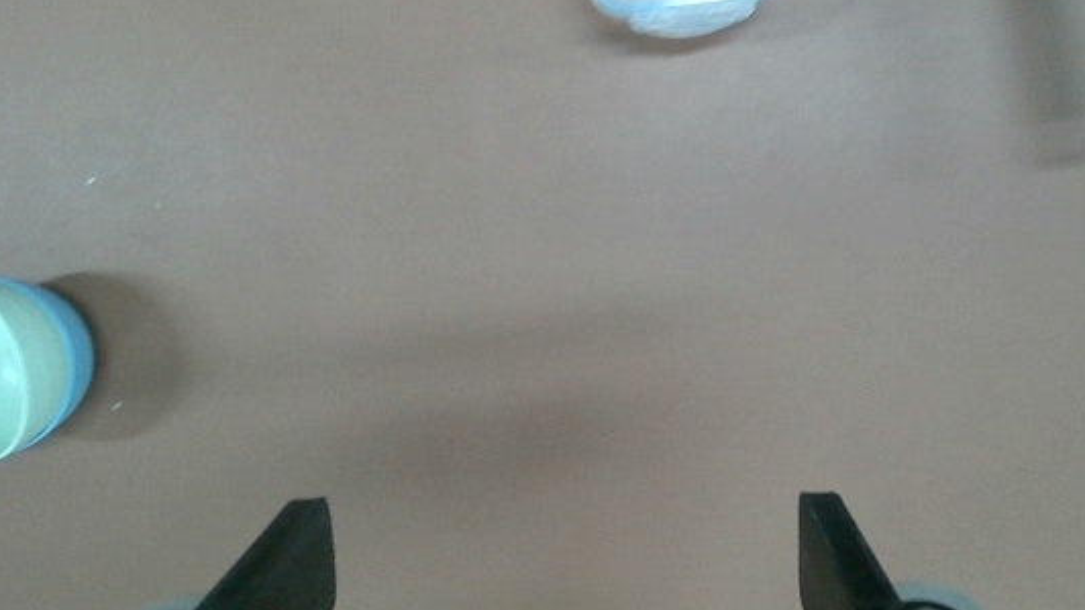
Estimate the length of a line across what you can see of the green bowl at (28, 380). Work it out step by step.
Actual size: about 11.9 cm
Endpoints: (28, 284), (28, 447)
Size in the image = 447 - 284 = 163 px
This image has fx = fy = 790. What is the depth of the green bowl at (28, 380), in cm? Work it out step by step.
Depth = focal length * actual size / size in the image = 790 * 11.9 / 163 = 57.7 cm
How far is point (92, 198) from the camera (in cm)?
62.7
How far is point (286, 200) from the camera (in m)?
0.617
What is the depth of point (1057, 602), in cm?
59.6
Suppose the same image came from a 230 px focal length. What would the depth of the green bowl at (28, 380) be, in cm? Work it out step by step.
Depth = focal length * actual size / size in the image = 230 * 11.9 / 163 = 16.8 cm
